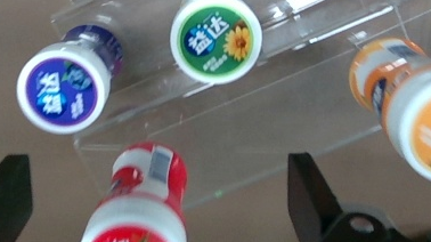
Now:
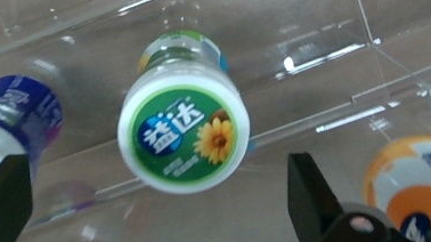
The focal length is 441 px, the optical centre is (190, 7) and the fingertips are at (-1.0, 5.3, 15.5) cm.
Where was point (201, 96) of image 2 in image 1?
[226, 11]
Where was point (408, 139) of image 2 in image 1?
[379, 40]
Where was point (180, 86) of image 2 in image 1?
[211, 4]
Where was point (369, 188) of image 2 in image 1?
[353, 77]
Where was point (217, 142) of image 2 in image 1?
[239, 44]
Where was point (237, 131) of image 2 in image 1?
[253, 36]
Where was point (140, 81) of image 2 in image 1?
[183, 5]
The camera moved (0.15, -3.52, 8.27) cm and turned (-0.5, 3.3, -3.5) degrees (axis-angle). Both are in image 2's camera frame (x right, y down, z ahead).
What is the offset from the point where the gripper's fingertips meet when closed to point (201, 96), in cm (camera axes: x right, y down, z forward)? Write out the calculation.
In image 1: (226, 11)
Lens distortion: small
Without the rotation = (226, 11) rotated by (0.5, -3.3, 3.5) degrees = (200, 9)
Shift in y = 9 - 96 = -87 px
Pixels from centre = 9 - 7 = 2 px
Depth = (focal length * move down - pixels from centre * move ahead) / shift = (441 * (-3.52) - 2 * 8.27) / (-87) = (-1552.32 - 16.54) / (-87) = -1568.86 / (-87) = 18.0 cm
Right of the camera = (x - centre x) * depth / focal length = (201 - 190) * 18.0 / 441 = 0.4 cm
Down from the camera = (y - centre y) * depth / focal length = (96 - 7) * 18.0 / 441 = 3.6 cm
From the fingertips = (right, down, depth) - fingertips = (0.4, 3.6, 18.0) - (-1.0, 5.3, 15.5) = (1.4, -1.7, 2.5) cm
Between the fingers? no
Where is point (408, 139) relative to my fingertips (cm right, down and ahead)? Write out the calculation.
In image 1: (379, 40)
Lens distortion: small
Without the rotation = (379, 40) rotated by (0.5, -3.3, 3.5) degrees = (347, 46)
Shift in y = 46 - 139 = -93 px
Pixels from centre = 46 - 7 = 39 px
Depth = (focal length * move down - pixels from centre * move ahead) / shift = (441 * (-3.52) - 39 * 8.27) / (-93) = (-1552.32 - 322.53) / (-93) = -1874.85 / (-93) = 20.2 cm
Right of the camera = (x - centre x) * depth / focal length = (408 - 190) * 20.2 / 441 = 10.0 cm
Down from the camera = (y - centre y) * depth / focal length = (139 - 7) * 20.2 / 441 = 6.0 cm
From the fingertips = (right, down, depth) - fingertips = (10.0, 6.0, 20.2) - (-1.0, 5.3, 15.5) = (11.0, 0.7, 4.7) cm
Between the fingers? no
